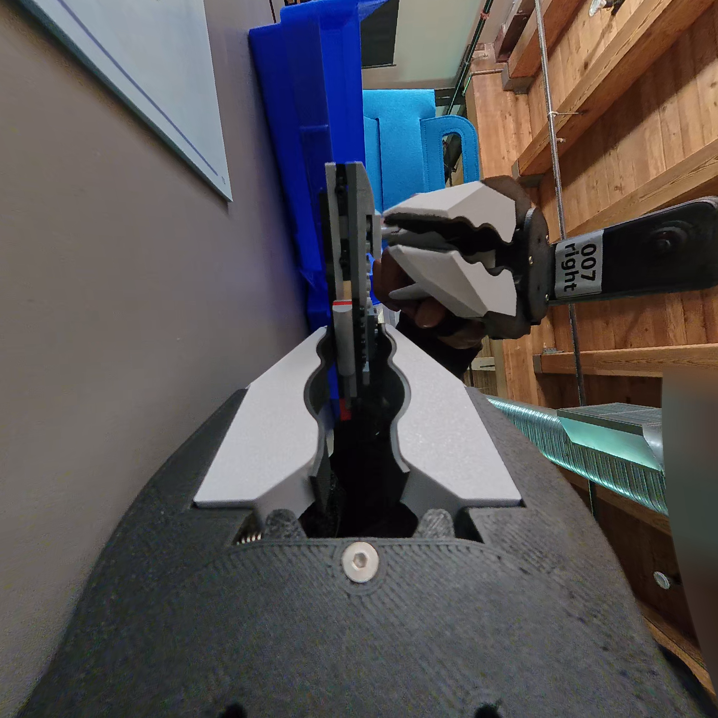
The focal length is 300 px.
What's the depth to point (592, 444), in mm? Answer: 2067 millimeters
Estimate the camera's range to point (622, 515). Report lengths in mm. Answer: 3070 millimeters
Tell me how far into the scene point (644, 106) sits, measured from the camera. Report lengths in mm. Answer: 2469 millimeters
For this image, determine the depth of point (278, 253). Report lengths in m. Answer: 0.246 meters
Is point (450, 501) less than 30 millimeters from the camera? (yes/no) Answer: No
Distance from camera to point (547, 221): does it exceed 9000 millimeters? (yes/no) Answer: No
